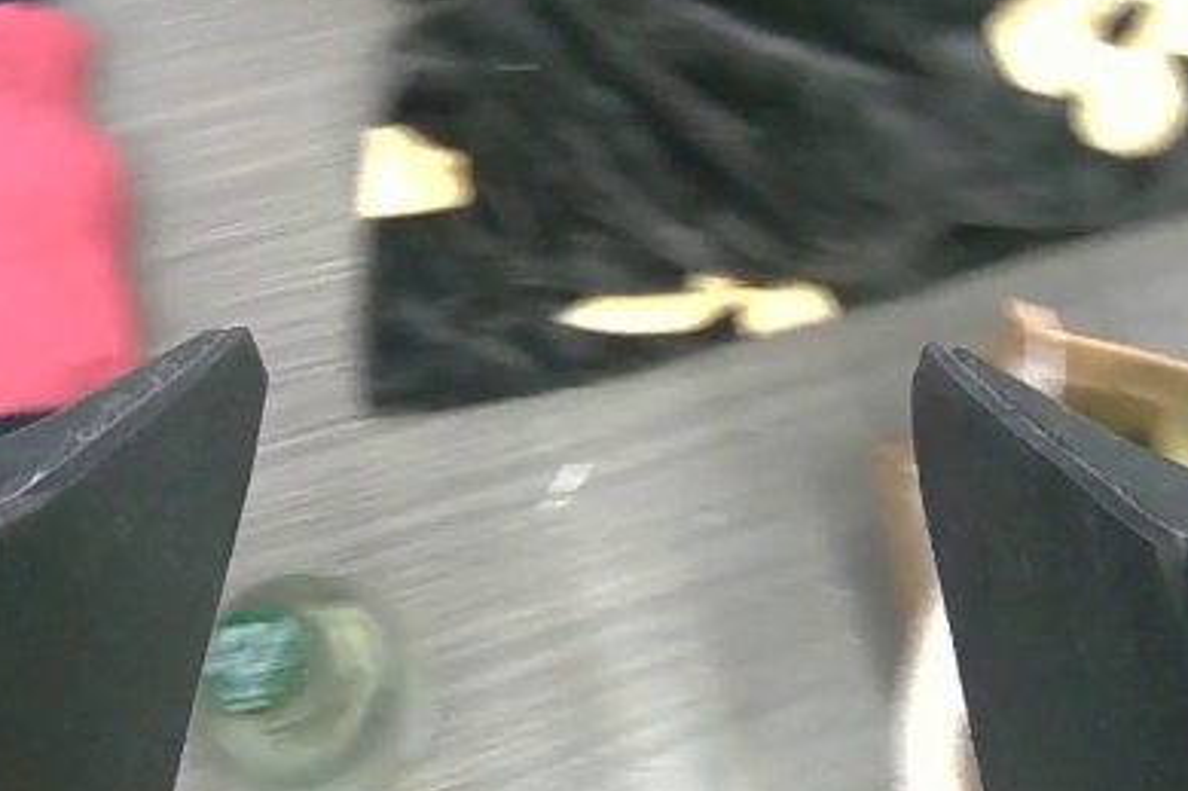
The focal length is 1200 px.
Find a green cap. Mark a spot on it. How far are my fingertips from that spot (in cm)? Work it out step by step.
Where the fingertips would meet: pixel (584, 362), depth ≈ 14.9 cm
Green cap: pixel (258, 655), depth ≈ 28.8 cm
Forward = object depth - fingertip depth = 28.8 - 14.9 = 13.9 cm
Right of the fingertips ≈ -8.1 cm
Down from the fingertips ≈ 8.7 cm
Total distance = √(forward² + right² + down²) = √(13.9² + (-8.1)² + 8.7²) = 18.3 cm
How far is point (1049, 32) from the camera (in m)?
0.461
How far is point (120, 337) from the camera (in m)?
0.472
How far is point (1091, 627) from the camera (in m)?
0.097
